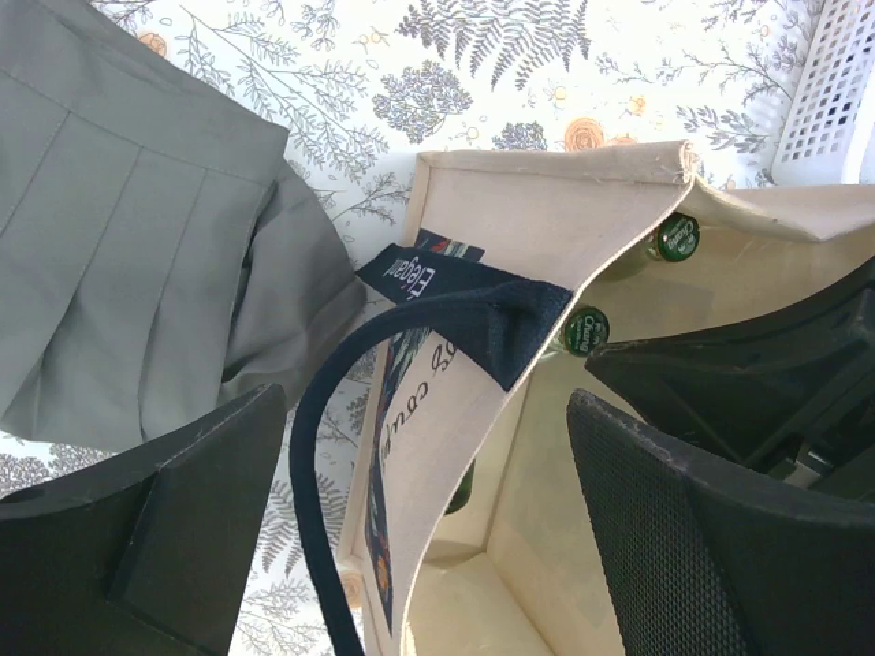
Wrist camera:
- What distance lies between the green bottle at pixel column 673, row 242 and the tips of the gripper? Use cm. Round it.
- 19 centimeters.
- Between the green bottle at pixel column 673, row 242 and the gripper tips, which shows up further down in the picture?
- The gripper tips.
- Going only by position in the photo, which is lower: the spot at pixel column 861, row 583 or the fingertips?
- The spot at pixel column 861, row 583.
